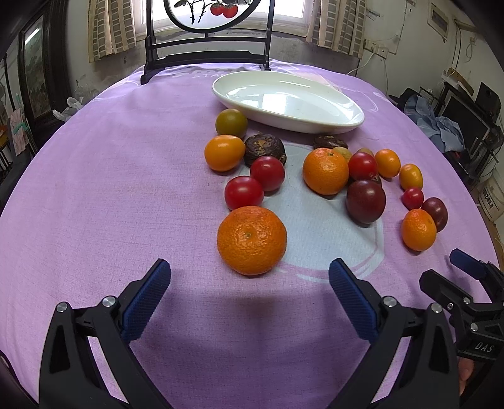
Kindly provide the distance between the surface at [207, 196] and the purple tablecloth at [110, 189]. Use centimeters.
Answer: 11
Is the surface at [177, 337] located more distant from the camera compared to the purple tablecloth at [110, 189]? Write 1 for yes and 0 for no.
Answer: 0
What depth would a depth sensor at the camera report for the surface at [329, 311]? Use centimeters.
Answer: 11
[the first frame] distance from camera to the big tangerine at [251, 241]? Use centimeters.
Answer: 11
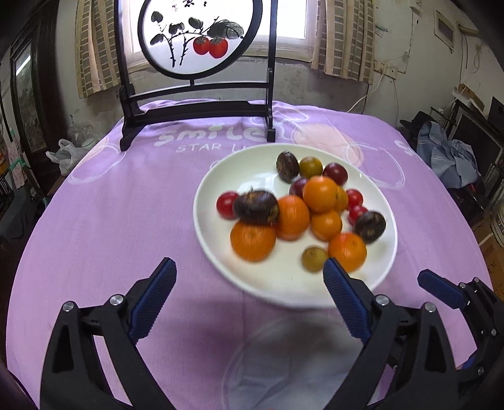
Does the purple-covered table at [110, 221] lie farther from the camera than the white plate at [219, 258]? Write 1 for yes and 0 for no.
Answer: 1
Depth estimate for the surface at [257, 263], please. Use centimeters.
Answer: 19
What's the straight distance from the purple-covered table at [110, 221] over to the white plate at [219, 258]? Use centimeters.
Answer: 19
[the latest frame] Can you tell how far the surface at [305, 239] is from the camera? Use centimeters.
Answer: 22
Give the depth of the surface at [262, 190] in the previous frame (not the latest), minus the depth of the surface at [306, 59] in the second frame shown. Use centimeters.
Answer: -59
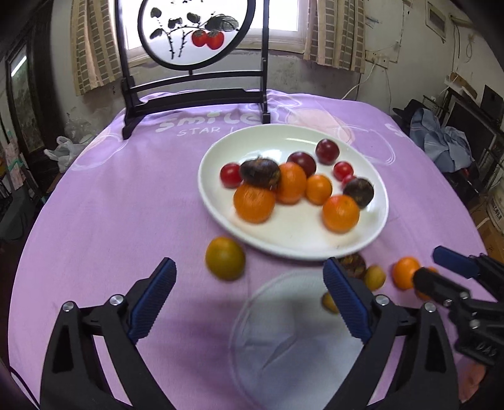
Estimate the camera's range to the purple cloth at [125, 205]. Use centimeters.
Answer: 24
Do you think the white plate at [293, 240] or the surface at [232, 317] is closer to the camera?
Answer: surface at [232, 317]
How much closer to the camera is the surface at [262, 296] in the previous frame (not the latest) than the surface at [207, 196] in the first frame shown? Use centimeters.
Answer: 2
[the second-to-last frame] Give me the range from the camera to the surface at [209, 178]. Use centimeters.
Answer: 24
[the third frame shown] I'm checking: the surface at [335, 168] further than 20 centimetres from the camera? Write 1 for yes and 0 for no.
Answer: 1
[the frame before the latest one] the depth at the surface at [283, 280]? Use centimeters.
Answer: 18
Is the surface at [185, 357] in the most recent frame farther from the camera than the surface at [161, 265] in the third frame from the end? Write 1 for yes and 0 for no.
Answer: 1
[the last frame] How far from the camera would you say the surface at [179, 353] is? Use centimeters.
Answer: 13
